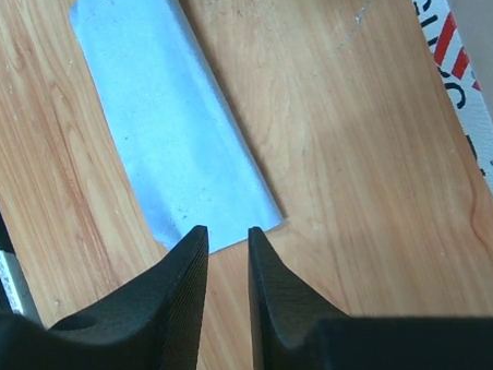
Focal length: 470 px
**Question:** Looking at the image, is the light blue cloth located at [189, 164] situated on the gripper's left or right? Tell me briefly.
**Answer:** I'm going with left.

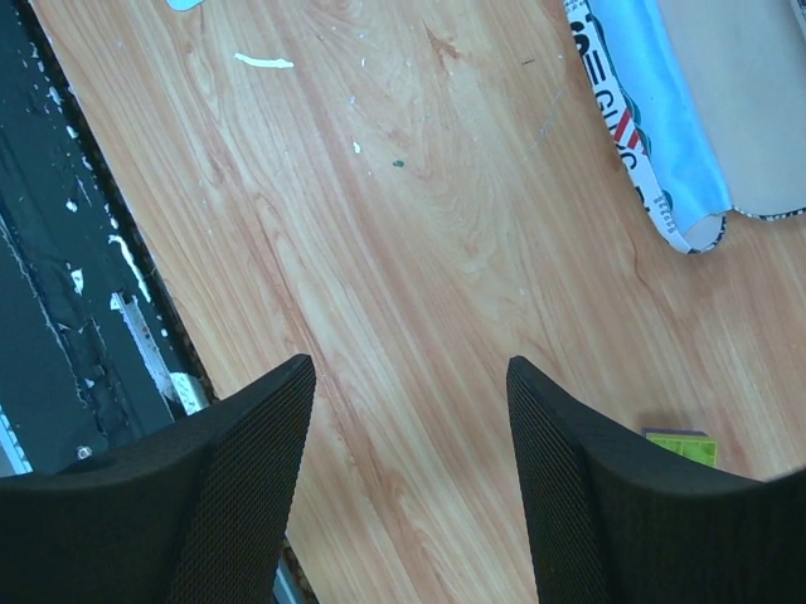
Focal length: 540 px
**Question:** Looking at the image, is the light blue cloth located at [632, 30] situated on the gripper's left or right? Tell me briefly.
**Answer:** I'm going with right.

